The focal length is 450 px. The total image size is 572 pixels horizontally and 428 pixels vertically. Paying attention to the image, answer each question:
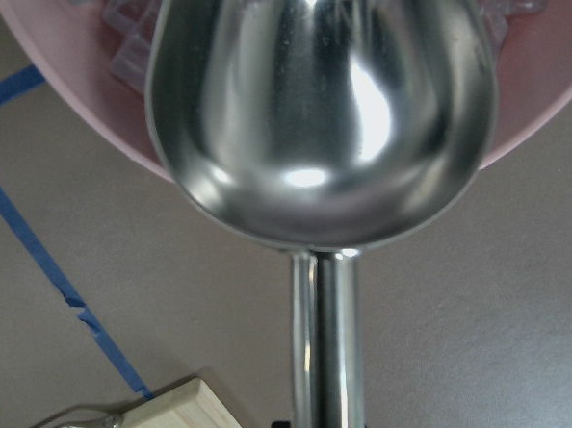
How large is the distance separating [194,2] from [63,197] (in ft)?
0.532

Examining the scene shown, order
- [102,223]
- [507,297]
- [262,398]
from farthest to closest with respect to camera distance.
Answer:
[262,398], [507,297], [102,223]

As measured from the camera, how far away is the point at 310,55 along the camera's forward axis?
131mm

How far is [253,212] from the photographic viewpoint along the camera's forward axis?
131mm

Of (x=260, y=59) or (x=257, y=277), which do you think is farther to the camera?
(x=257, y=277)

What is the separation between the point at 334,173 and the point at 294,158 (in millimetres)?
13

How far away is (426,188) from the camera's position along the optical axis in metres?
0.134

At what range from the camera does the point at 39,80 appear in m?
0.225

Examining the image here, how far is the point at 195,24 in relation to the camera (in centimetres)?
13.1

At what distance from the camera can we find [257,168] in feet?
0.432

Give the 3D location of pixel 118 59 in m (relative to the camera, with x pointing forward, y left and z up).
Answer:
(0.164, 0.062, 0.058)

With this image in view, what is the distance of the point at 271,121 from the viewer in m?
0.131

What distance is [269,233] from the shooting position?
0.130 metres

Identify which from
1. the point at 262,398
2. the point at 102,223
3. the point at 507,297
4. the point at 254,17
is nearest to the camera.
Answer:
the point at 254,17

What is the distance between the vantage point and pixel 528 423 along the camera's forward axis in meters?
0.322

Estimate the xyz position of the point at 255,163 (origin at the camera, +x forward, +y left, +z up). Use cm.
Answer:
(13.2, 0.9, 1.5)

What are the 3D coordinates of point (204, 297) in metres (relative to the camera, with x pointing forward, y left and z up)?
(0.276, 0.050, -0.052)

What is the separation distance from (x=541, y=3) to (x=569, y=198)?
0.143 m

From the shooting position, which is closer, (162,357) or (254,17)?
(254,17)

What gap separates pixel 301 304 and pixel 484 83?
87 millimetres

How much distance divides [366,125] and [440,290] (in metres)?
0.180

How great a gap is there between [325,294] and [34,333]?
0.795ft

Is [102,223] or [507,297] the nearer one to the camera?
[102,223]
